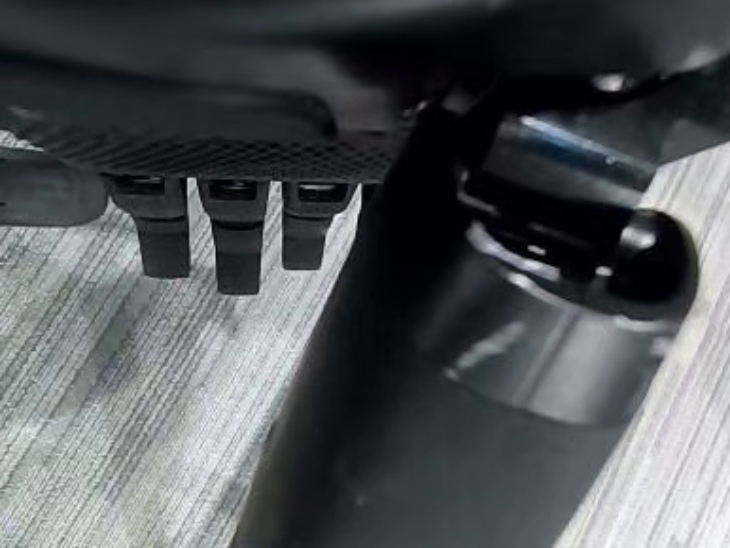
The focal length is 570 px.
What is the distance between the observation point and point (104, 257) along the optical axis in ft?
1.840

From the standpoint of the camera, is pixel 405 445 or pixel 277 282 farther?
pixel 277 282

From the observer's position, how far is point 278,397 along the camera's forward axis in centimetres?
64.8

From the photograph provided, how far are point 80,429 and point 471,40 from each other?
0.613m

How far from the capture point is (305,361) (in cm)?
8.1

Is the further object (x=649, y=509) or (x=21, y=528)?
(x=649, y=509)

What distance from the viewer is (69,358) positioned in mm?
548

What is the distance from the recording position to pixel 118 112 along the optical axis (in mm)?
67

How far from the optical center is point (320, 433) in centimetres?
7.5

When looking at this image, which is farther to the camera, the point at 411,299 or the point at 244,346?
the point at 244,346

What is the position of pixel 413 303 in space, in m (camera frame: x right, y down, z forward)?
(0.005, 0.003, 0.066)

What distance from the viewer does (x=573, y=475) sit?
0.070 m

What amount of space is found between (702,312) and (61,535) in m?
0.948

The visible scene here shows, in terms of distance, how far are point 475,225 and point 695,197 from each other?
1.016m

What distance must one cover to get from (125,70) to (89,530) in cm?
64.2

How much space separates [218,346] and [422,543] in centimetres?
57.8

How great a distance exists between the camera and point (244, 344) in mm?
636

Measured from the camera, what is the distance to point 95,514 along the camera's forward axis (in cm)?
56.7

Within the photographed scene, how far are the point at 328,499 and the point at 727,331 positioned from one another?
108.2cm

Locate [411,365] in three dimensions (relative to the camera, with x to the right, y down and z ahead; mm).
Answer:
(5, 11, 66)

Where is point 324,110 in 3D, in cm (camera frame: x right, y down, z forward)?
(-0.5, -1.9, 6.8)

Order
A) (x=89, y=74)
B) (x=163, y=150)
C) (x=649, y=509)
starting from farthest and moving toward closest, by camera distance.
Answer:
1. (x=649, y=509)
2. (x=163, y=150)
3. (x=89, y=74)

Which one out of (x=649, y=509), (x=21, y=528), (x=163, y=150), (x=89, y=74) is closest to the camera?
(x=89, y=74)
